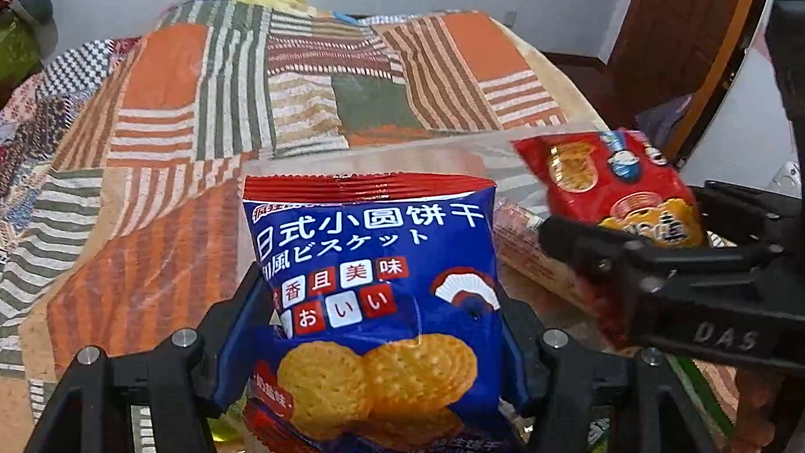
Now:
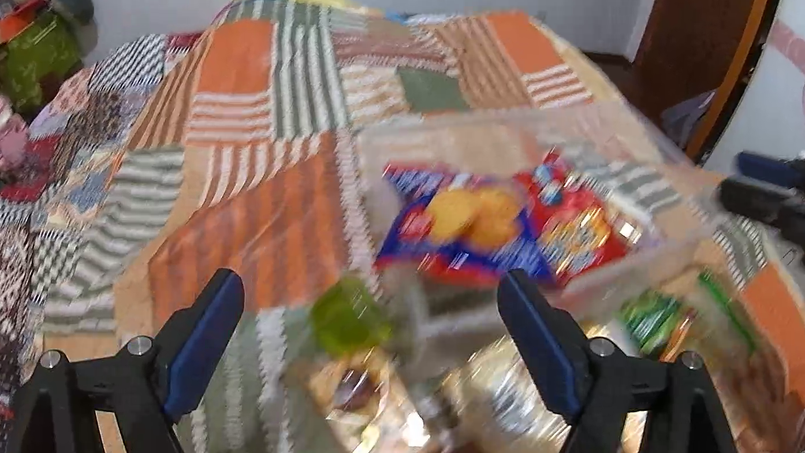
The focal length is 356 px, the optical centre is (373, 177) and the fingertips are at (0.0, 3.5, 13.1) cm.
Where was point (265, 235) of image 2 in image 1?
[155, 282]
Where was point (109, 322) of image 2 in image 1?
[17, 365]
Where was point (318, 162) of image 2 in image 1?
[229, 190]
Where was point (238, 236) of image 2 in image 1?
[128, 282]
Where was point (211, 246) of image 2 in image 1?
[104, 290]
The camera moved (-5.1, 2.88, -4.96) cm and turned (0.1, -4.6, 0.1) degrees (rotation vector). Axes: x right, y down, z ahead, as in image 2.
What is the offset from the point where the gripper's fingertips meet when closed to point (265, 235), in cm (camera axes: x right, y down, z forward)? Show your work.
Match in image 1: (155, 282)
Lens distortion: too large to triangulate
Estimated depth: about 26.2 cm
Right of the camera: about -8.2 cm
Down from the camera: about 4.5 cm
From the fingertips = (right, down, depth) - fingertips = (-8.2, 4.5, 26.2) - (0.0, 3.5, 13.1) = (-8.2, 1.0, 13.1) cm
Between the fingers? no
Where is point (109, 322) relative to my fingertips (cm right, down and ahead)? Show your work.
Match in image 1: (17, 365)
Lens distortion: too large to triangulate
Estimated depth: about 20.8 cm
Right of the camera: about -21.1 cm
Down from the camera: about 11.6 cm
From the fingertips = (right, down, depth) - fingertips = (-21.1, 11.6, 20.8) - (0.0, 3.5, 13.1) = (-21.1, 8.1, 7.7) cm
Between the fingers? no
